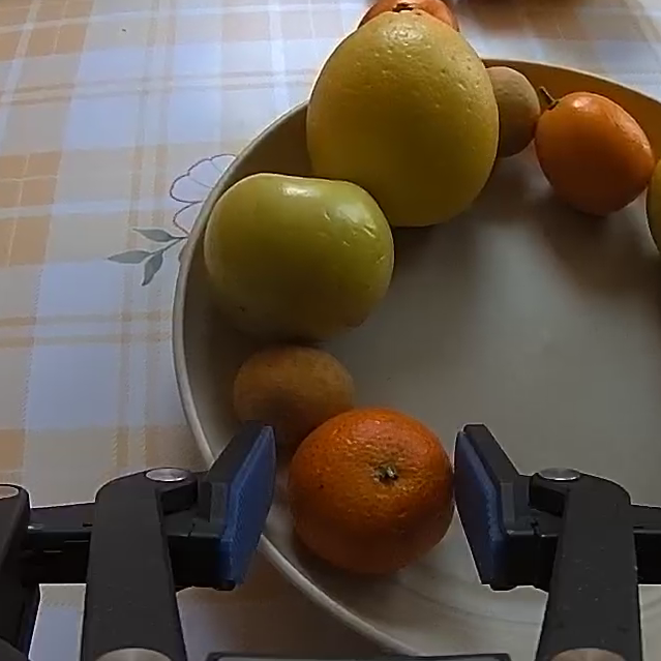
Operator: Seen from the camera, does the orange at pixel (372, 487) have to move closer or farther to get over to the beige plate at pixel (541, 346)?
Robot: Farther
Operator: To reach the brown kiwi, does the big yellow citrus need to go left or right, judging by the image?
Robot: Left
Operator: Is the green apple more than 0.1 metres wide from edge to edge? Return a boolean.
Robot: False
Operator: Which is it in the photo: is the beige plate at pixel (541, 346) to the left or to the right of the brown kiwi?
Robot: Right
